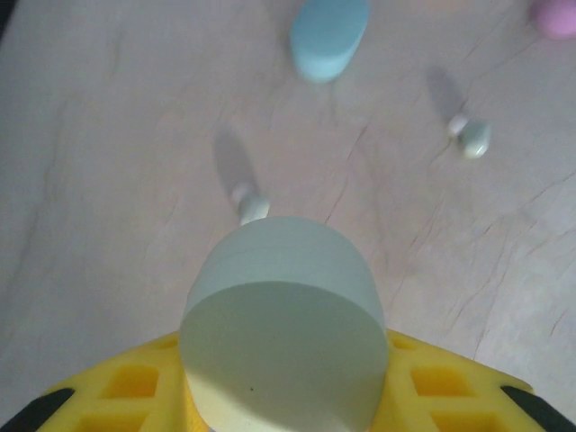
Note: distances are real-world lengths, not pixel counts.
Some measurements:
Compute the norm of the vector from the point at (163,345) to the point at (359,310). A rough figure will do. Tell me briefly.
Roughly 42 millimetres.

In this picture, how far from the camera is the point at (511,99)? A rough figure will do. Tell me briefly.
Maybe 225 millimetres.

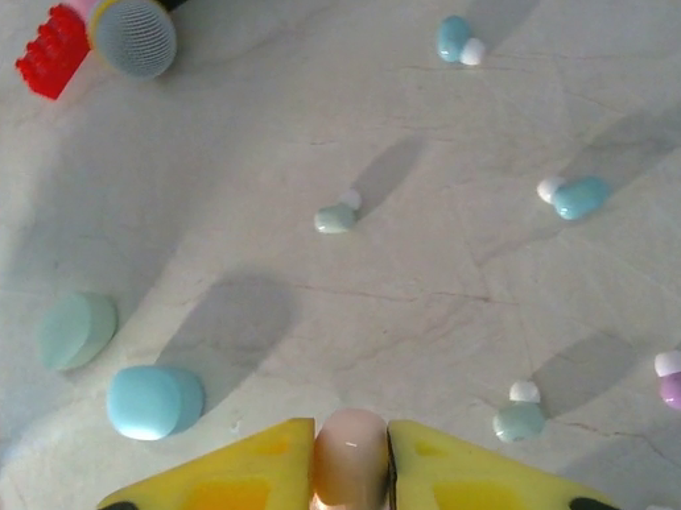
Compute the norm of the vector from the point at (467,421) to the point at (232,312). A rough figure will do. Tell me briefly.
Roughly 146 millimetres.

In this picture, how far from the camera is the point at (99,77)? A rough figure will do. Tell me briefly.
Maybe 381 millimetres.

